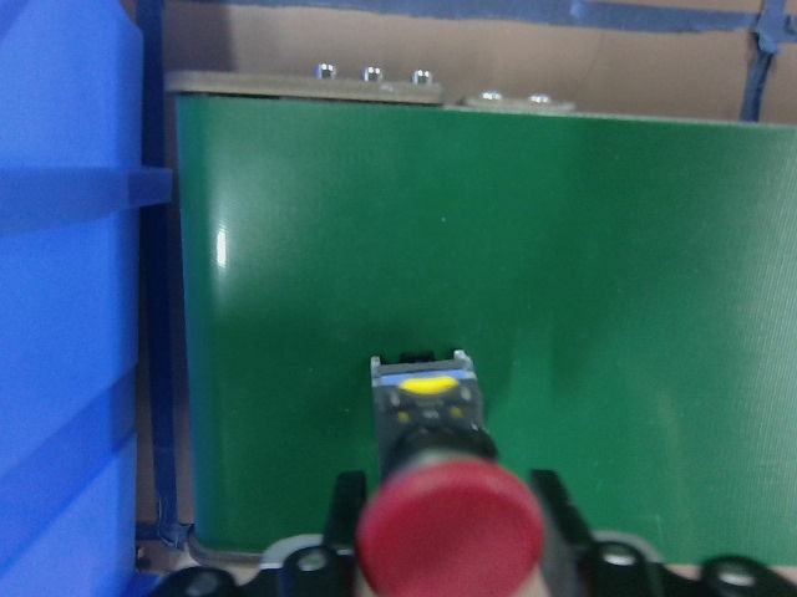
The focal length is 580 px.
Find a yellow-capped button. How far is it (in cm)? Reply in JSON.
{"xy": [425, 386], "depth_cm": 15.9}
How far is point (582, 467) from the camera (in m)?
0.198
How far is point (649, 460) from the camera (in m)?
0.199
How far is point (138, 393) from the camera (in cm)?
24.9
